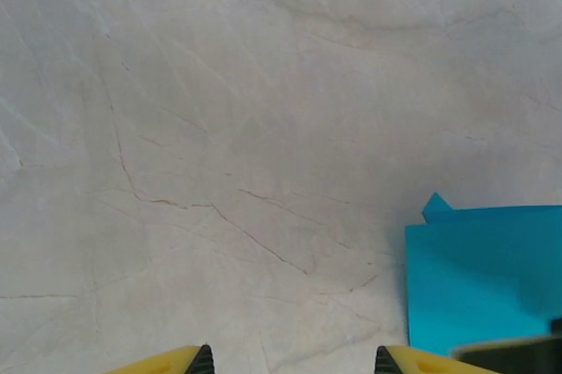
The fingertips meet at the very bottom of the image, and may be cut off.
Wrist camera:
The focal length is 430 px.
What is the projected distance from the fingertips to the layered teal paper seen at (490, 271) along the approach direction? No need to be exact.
5 inches in the pointing direction.
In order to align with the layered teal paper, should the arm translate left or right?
Should be right.
